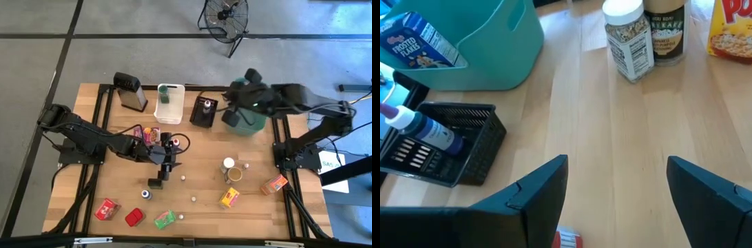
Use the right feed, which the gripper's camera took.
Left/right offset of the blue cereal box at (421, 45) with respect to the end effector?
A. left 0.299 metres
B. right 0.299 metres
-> A
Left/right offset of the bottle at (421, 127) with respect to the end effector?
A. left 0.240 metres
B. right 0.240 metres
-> A
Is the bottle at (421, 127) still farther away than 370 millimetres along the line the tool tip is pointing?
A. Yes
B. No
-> B
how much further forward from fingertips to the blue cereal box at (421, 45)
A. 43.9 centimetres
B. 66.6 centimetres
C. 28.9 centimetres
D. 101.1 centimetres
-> C
